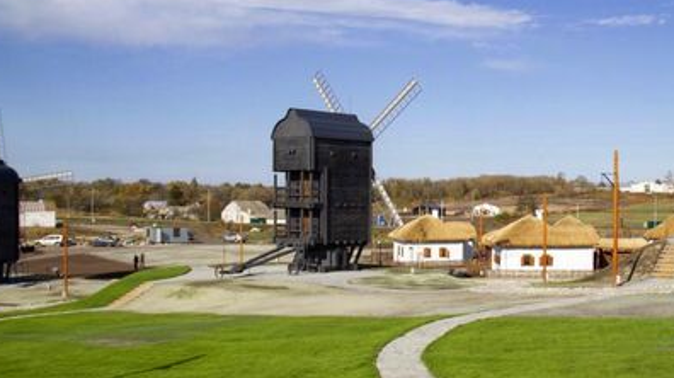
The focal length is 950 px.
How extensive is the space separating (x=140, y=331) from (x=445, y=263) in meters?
40.9

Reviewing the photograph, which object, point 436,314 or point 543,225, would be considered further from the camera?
point 543,225

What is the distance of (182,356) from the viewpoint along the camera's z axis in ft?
103

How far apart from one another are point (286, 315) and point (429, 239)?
3554 centimetres

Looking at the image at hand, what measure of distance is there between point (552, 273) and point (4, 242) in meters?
39.5

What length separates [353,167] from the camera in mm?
64990

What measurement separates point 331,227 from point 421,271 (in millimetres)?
7429

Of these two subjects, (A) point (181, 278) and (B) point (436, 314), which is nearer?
(B) point (436, 314)

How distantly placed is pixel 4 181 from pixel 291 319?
3897 centimetres

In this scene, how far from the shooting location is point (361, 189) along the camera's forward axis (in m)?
65.6

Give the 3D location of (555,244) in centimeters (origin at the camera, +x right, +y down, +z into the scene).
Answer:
(1460, 370, 6251)

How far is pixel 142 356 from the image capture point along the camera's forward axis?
32.0m

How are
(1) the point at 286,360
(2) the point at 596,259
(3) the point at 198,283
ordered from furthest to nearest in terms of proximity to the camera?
(2) the point at 596,259 > (3) the point at 198,283 > (1) the point at 286,360

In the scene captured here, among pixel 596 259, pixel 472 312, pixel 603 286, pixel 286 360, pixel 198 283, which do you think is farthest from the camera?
pixel 596 259

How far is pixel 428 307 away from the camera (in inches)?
1646

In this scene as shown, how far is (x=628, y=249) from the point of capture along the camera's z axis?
65.6 metres

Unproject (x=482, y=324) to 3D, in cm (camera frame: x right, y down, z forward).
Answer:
(512, 477, 3315)

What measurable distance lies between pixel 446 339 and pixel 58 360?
13.0 m

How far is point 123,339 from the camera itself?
36.8 m

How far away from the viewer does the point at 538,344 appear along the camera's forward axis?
1109 inches

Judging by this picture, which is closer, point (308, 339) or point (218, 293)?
point (308, 339)

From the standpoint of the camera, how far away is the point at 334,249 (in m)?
64.6

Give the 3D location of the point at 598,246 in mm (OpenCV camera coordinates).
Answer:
(17850, 3903, 63758)
